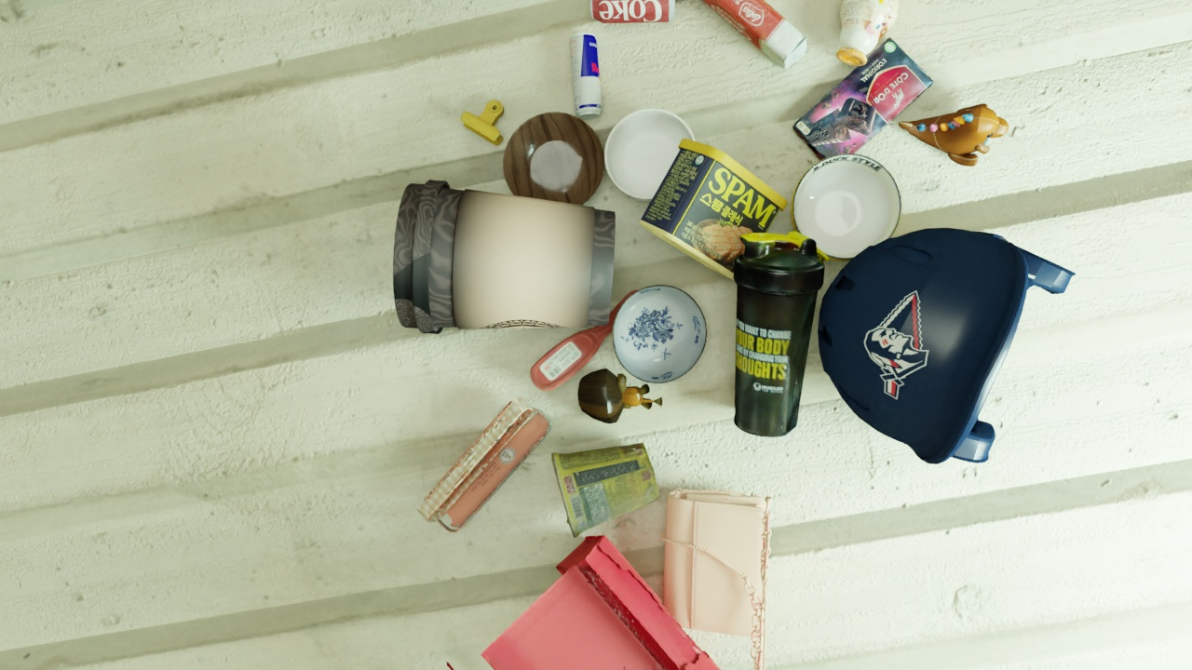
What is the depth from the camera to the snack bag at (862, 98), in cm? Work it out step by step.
Opposite edges: (812, 150), (913, 60)
Real span across the line of sight ≈ 15.7 cm
Span in the image = sqrt((913 - 812)^2 + (150 - 60)^2) = 135 px
Focal length ≈ 850 px
Distance = focal length * real span / span in the image = 850 * 15.7 / 135 = 98.9 cm
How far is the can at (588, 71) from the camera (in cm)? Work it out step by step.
Opposite edges: (583, 34), (588, 119)
Real span across the line of sight ≈ 10.0 cm
Span in the image = sqrt((588 - 583)^2 + (119 - 34)^2) = 85 px
Distance = focal length * real span / span in the image = 850 * 10.0 / 85 = 100.0 cm
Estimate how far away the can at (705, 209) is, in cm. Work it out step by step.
Opposite edges: (669, 169), (767, 230)
Real span across the line of sight ≈ 12.8 cm
Span in the image = sqrt((767 - 669)^2 + (230 - 169)^2) = 115 px
Distance = focal length * real span / span in the image = 850 * 12.8 / 115 = 94.6 cm
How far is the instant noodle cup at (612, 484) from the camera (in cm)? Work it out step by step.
Opposite edges: (561, 494), (654, 471)
Real span across the line of sight ≈ 11.0 cm
Span in the image = sqrt((654 - 561)^2 + (494 - 471)^2) = 96 px
Distance = focal length * real span / span in the image = 850 * 11.0 / 96 = 97.4 cm
